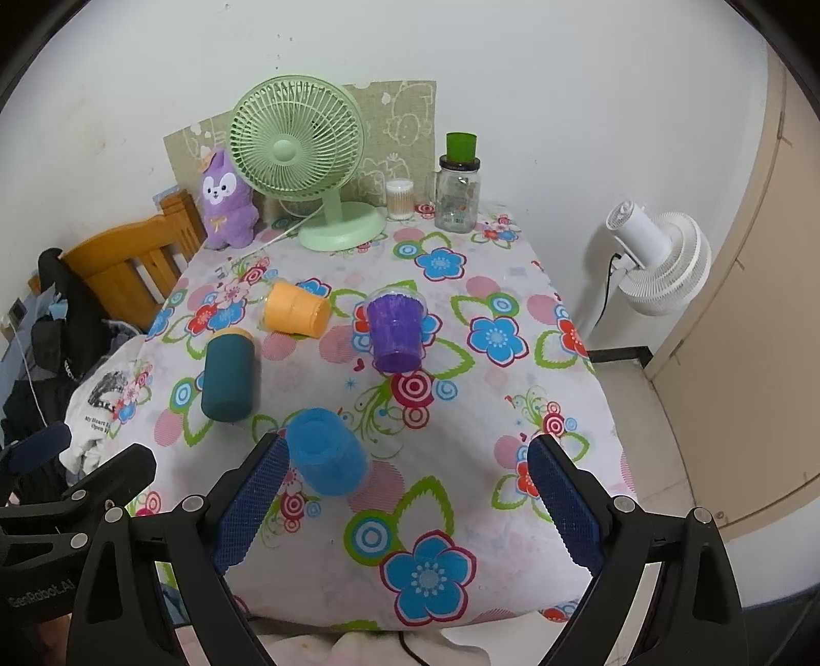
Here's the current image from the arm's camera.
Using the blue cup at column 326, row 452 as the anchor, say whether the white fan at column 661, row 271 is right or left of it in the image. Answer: right
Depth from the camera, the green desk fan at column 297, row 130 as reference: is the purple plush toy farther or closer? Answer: farther
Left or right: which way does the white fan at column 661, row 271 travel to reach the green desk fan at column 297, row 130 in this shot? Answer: left
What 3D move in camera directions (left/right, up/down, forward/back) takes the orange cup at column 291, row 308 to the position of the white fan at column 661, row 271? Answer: 28.3 in right, 5.0 in up, 6.0 in forward
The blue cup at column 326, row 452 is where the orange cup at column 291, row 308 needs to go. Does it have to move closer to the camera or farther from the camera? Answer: closer
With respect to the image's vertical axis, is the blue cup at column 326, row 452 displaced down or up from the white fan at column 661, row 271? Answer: down
